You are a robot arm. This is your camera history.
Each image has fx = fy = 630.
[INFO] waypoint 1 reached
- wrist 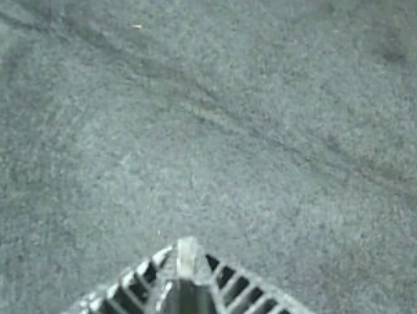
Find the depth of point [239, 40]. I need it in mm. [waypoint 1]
210
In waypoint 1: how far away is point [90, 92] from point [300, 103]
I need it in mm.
67
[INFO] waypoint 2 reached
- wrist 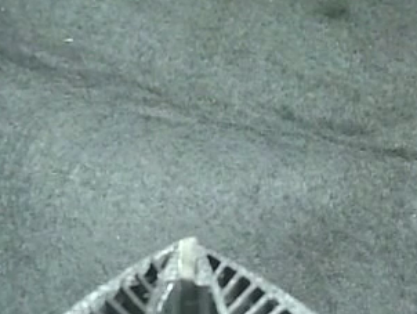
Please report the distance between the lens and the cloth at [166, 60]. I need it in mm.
204
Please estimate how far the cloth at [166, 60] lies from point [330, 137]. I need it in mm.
59
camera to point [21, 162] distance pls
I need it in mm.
183
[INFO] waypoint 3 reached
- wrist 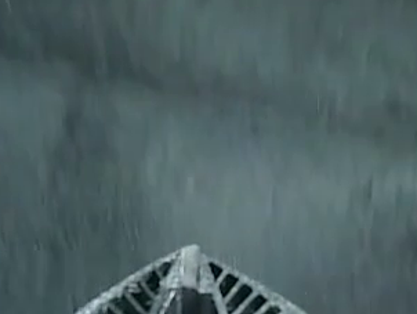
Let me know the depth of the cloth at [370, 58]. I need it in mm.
203
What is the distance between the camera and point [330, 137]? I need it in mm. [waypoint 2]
199
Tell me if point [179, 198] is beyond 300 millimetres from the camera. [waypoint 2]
Nope
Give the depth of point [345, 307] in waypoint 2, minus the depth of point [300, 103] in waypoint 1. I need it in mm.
-31
